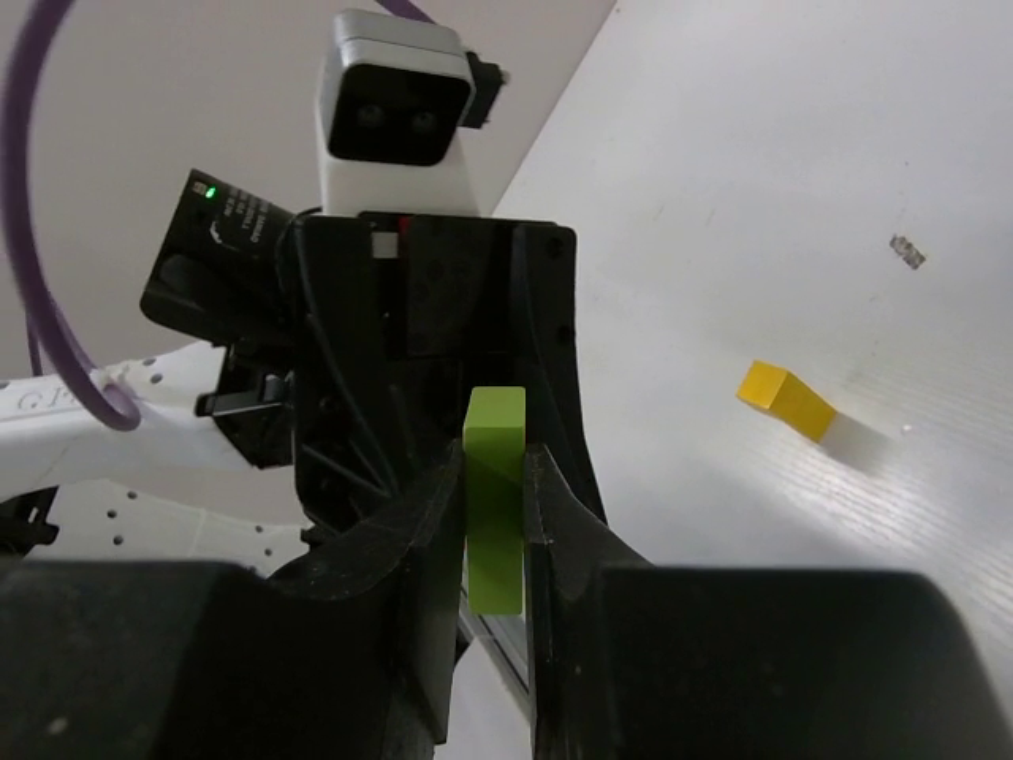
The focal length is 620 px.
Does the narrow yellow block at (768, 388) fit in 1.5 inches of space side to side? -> Yep
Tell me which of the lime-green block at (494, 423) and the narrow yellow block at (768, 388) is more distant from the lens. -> The narrow yellow block
